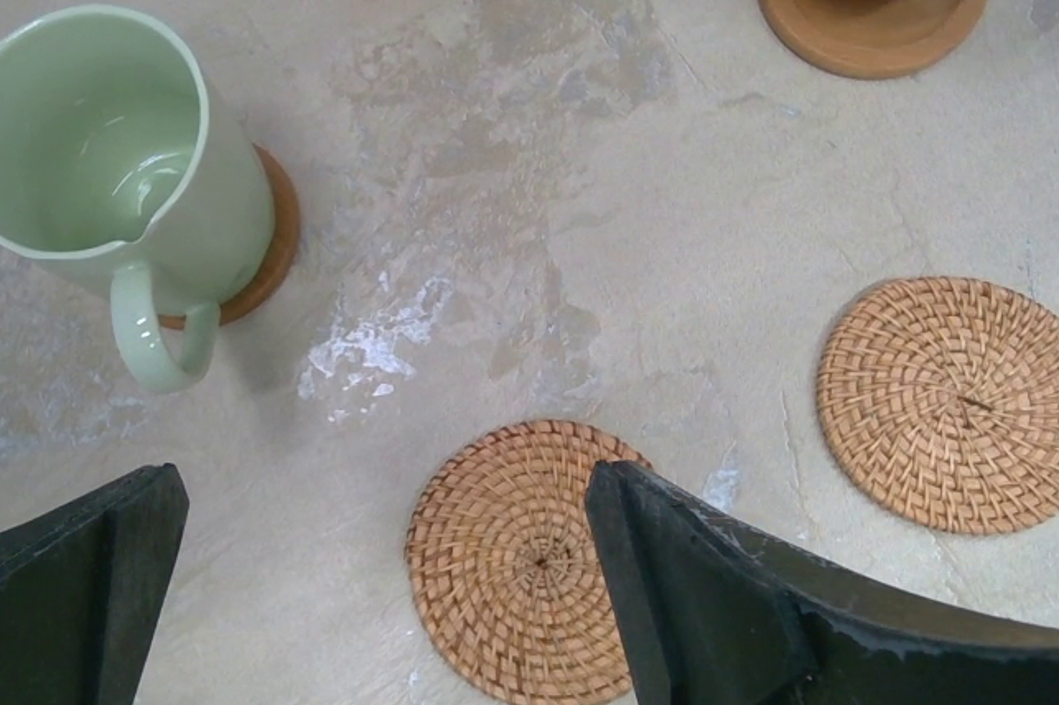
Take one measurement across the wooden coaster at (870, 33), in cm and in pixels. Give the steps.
Actual span ≈ 8.2 cm
Edge pixels: (763, 16), (973, 26)
Span in pixels = √((973 - 763)² + (26 - 16)²) = 210 px
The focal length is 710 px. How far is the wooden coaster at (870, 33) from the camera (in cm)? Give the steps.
Distance = focal length × actual span / span in pixels = 710 × 8.2 / 210 = 27.7 cm
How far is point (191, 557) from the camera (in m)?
0.287
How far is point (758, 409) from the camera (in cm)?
27.4
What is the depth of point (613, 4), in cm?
31.1
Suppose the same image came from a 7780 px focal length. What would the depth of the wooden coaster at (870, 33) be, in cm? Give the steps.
Distance = focal length × actual span / span in pixels = 7780 × 8.2 / 210 = 303.8 cm
